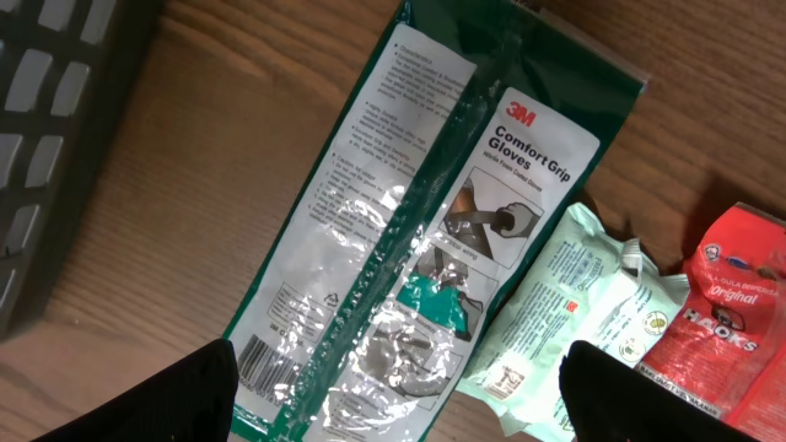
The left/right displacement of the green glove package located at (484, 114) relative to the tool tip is 5cm right.
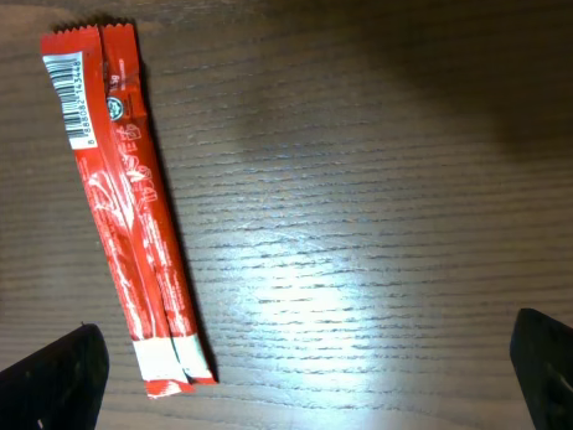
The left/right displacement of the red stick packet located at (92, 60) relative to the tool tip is 7cm left.
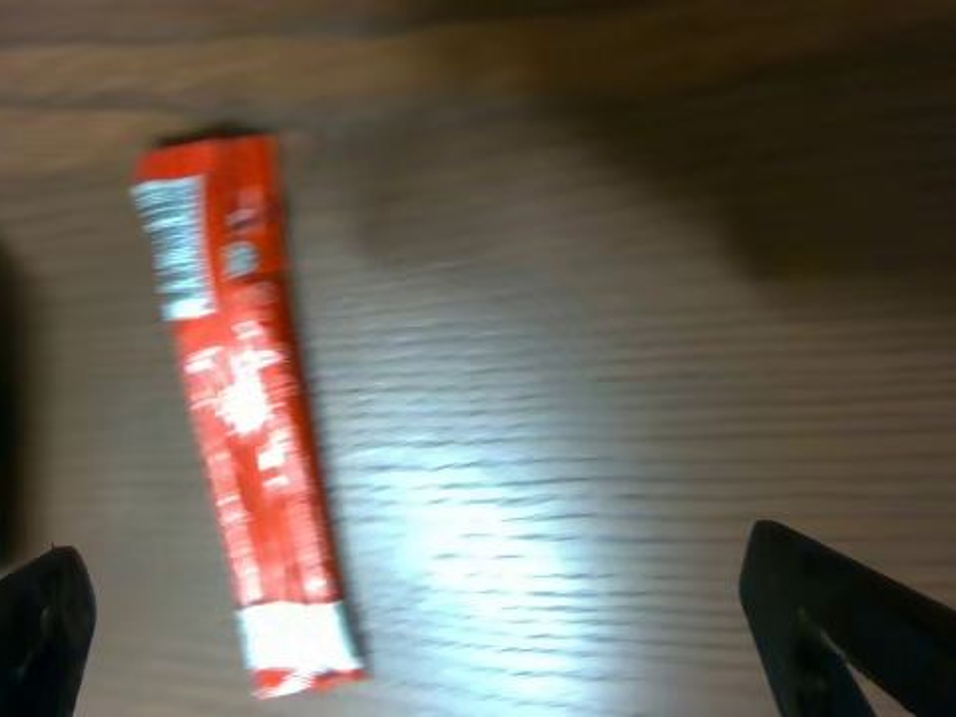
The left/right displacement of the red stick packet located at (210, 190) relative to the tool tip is 4cm left.
